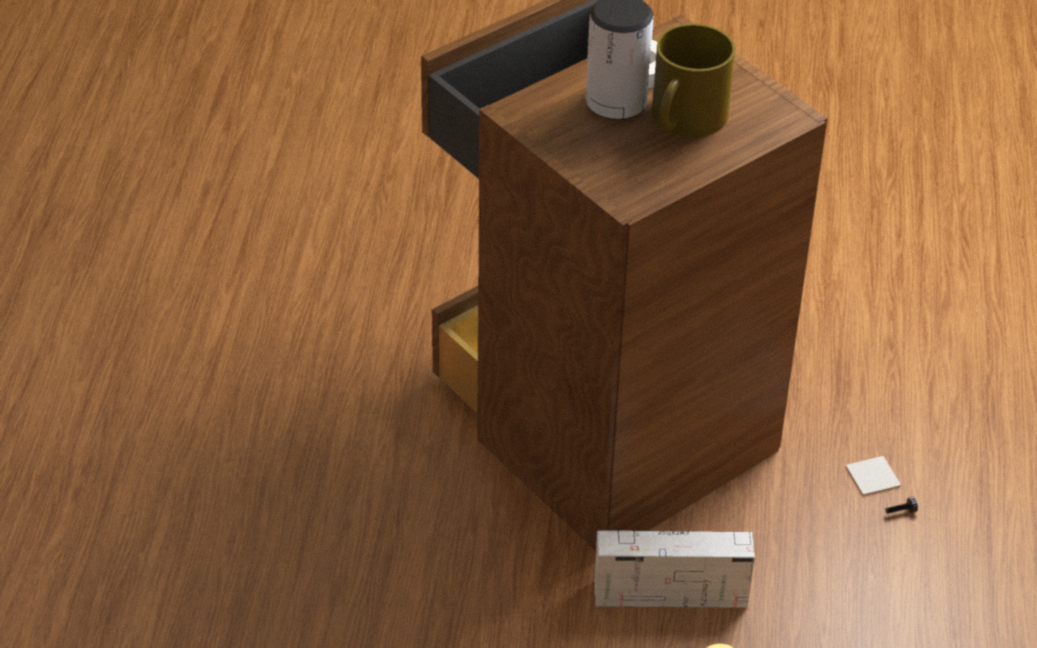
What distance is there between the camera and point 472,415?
2787 mm

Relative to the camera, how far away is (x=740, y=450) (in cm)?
268.7

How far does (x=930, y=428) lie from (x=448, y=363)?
1.986 ft

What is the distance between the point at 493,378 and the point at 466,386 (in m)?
0.123

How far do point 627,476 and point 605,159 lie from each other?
1.327 ft

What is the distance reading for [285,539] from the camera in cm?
263.4

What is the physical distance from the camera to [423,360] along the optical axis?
2855mm

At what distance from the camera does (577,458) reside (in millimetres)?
2566

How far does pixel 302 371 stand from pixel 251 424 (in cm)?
10.9

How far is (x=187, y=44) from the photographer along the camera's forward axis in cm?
333.2

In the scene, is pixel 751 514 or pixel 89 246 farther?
pixel 89 246

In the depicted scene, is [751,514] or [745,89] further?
[751,514]

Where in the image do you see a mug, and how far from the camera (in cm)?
(693, 79), 232.1 cm

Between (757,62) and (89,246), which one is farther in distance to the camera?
(757,62)

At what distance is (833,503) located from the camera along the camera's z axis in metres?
2.690

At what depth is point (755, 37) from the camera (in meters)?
3.369

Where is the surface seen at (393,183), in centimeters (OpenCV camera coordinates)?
(-17.4, -19.5, 310.8)

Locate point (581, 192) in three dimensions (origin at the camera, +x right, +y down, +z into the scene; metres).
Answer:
(0.065, -0.136, 2.306)

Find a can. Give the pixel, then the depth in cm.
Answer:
(619,57), 233.1 cm
